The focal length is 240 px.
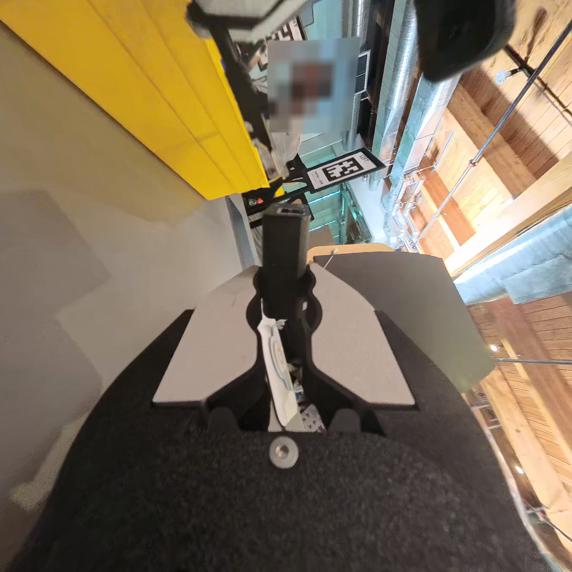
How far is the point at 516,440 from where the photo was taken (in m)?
4.034

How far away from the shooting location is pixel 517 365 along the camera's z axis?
332.0 centimetres

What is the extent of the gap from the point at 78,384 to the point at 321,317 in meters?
0.121

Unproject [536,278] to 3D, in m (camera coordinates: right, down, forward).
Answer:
(2.125, -0.062, 2.034)

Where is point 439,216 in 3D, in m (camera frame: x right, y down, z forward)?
(2.612, -1.181, 4.073)

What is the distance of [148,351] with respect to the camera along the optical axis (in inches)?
2.99

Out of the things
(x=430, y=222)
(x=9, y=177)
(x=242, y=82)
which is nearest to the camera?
(x=242, y=82)

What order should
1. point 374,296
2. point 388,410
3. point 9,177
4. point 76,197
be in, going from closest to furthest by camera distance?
1. point 388,410
2. point 9,177
3. point 76,197
4. point 374,296

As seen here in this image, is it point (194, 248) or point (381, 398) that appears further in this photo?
point (194, 248)

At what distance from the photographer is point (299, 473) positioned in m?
0.046

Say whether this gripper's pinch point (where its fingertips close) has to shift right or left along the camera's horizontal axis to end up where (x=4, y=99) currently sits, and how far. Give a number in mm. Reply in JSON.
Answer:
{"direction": "left", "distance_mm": 147}

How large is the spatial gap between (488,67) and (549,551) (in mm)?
6990

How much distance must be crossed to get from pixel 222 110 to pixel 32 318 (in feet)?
0.751

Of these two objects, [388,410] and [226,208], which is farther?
[226,208]

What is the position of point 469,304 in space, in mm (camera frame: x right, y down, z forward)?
(2407, 236, 3140)

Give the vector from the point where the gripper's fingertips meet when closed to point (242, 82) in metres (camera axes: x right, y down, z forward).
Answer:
(-0.016, -0.069, -0.051)

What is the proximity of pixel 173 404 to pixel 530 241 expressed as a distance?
9.350 feet

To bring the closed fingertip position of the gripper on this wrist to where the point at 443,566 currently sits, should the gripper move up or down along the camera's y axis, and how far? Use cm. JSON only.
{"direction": "down", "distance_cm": 5.3}

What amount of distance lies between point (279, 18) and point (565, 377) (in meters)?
4.874

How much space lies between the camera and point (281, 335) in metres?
1.761

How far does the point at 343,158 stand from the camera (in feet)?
3.653

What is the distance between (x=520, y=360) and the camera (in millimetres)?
2889

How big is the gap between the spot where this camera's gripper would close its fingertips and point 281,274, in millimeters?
31

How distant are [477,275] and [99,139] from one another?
11.413 feet

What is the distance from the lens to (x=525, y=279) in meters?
2.145

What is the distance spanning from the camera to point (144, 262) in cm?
19.2

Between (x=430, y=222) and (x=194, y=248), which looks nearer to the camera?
(x=194, y=248)
